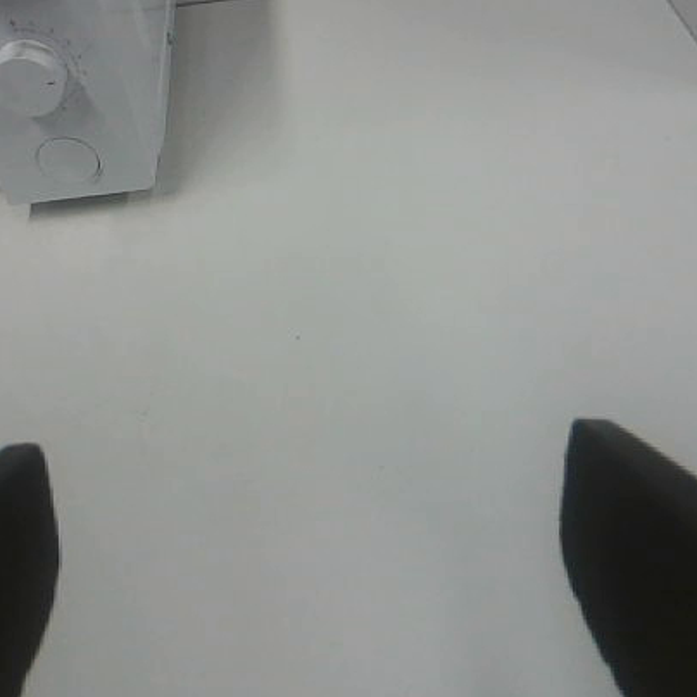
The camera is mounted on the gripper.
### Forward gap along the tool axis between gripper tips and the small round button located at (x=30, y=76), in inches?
Roughly 13.4 in

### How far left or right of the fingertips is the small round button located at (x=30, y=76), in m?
0.123 m to the left

